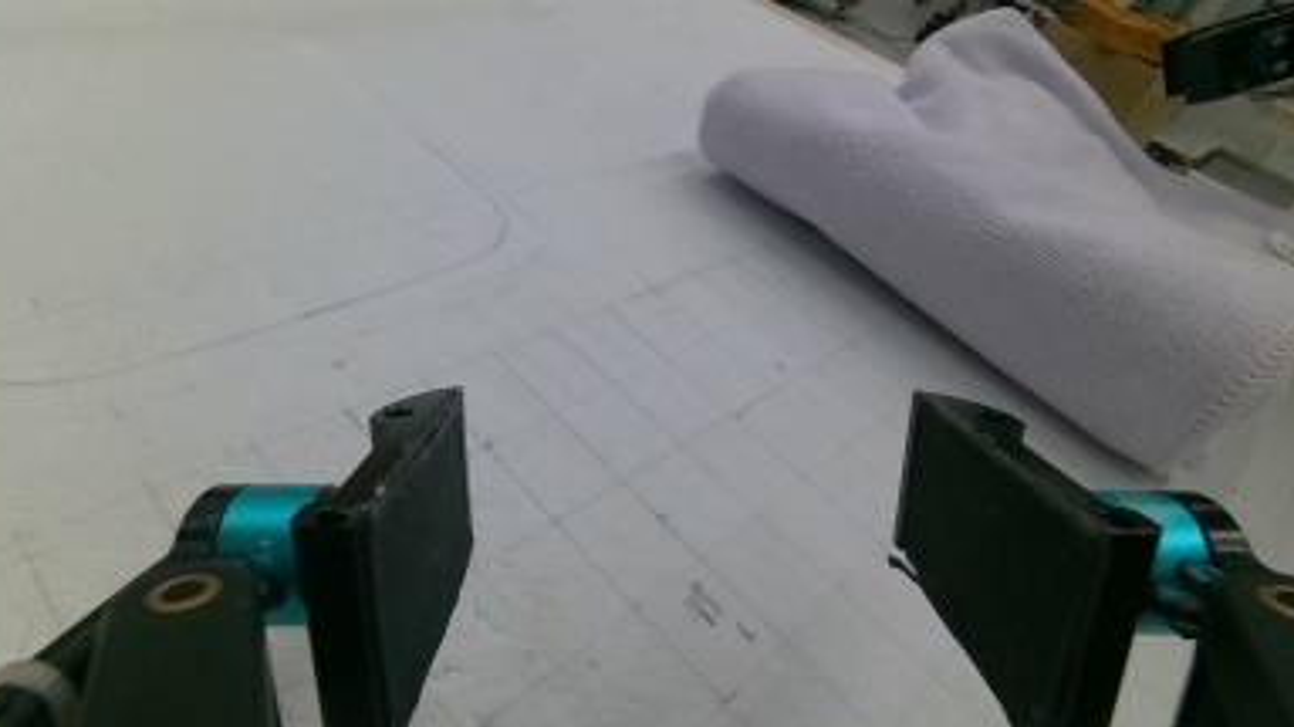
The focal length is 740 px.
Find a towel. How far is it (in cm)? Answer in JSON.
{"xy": [1045, 218], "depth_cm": 20.6}
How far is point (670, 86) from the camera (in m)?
0.340
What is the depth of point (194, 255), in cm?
18.2
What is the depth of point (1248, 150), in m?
3.009
